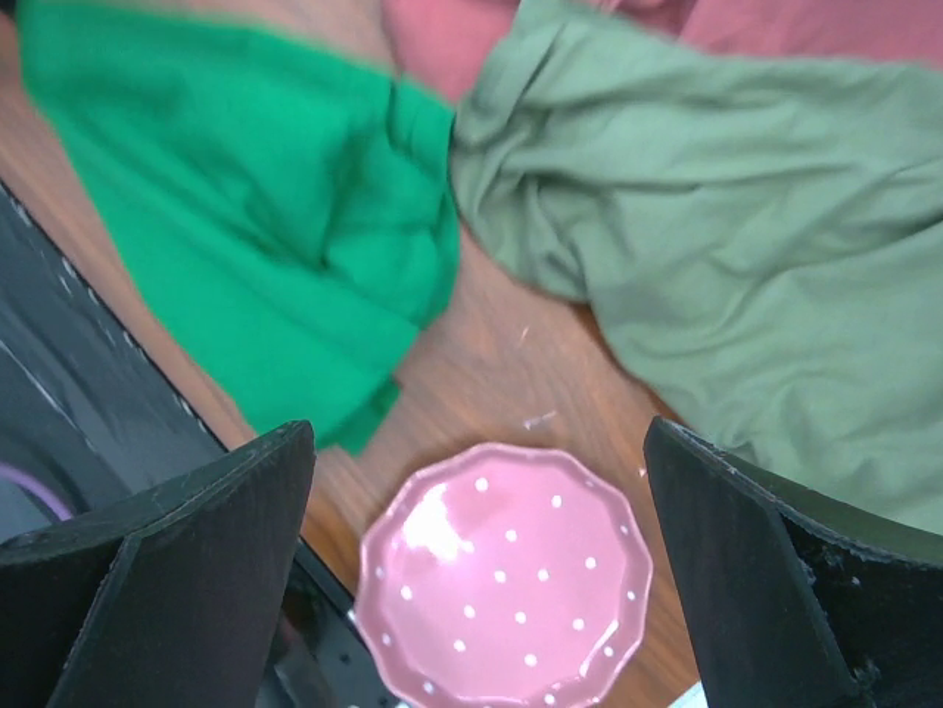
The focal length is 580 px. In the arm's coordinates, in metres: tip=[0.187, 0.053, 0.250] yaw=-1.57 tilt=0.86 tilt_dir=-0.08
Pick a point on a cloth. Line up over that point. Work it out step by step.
Cloth: pixel (263, 176)
Where the gripper would land: (449, 383)
Gap right in the image ≈ -0.098 m
Gap up in the image ≈ 0.112 m
Image right, in the arm's axes = (cos(yaw), sin(yaw)) = (cos(-1.57), sin(-1.57)) = (0.001, -1.000)
Image up, in the arm's axes = (-sin(yaw), cos(yaw)) = (1.000, 0.001)
Move = gap right * image right + gap up * image up = -0.098 * (0.001, -1.000) + 0.112 * (1.000, 0.001) = (0.112, 0.098) m
New position = tip + move = (0.187, 0.053) + (0.112, 0.098) = (0.299, 0.151) m
Length of the move = sqrt(0.112^2 + 0.098^2) = 0.149 m
Lined up before the move (within 0.02 m)? 0.149 >= 0.02, so no
